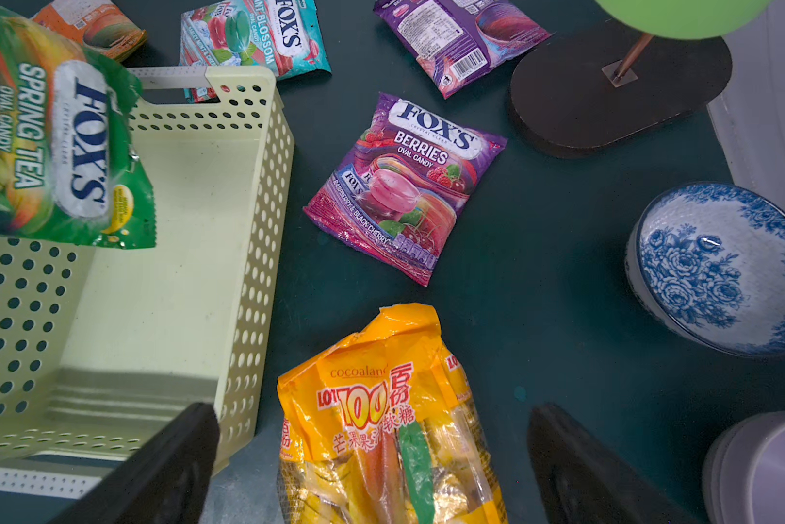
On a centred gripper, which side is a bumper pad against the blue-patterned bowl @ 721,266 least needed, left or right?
Left
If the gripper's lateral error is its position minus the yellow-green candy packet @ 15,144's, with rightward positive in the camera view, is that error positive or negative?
Positive
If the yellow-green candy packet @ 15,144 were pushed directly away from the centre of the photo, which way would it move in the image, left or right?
Left
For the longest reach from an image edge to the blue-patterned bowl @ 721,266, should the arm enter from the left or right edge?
Left
